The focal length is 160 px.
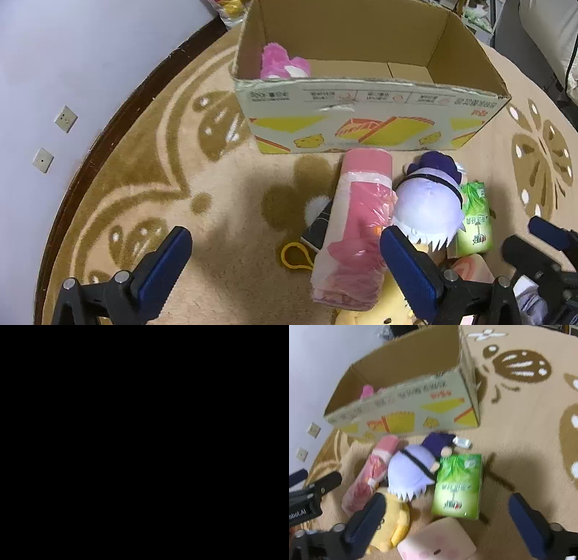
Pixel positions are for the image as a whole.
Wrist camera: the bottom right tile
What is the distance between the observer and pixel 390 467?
19.4cm

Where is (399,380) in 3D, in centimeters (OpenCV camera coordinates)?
(-7.8, -13.7, 33.1)

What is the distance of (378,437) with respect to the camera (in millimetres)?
281

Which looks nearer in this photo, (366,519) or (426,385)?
(366,519)

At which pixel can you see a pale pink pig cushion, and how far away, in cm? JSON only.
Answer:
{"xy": [436, 549], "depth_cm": 12.5}

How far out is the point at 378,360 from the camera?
27.8cm

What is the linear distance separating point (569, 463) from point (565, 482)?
28 mm

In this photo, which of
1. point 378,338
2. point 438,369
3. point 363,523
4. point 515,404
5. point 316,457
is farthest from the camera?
point 378,338

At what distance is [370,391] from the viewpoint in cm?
31.0

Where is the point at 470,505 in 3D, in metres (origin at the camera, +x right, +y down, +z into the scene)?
(0.037, 0.066, 0.152)

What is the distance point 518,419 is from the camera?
200mm

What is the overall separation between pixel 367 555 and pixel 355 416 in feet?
0.726

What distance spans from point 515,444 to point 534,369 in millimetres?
165

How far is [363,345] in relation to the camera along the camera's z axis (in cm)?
95.3

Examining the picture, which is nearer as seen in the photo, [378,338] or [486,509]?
[486,509]

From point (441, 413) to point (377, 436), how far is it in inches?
5.42

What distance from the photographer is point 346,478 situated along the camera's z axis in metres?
0.281

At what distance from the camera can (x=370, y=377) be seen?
0.319 metres
